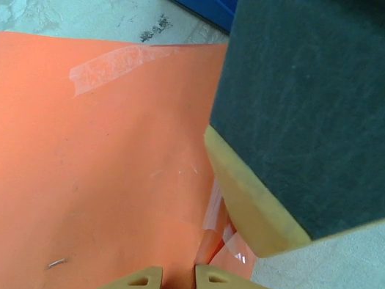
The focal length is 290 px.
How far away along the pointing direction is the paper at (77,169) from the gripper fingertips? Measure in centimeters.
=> Along the tool axis, the paper at (77,169) sits beyond the tool tip by 5.9 cm.
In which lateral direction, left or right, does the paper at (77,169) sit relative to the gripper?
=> Measured against the claw, the paper at (77,169) lies left.
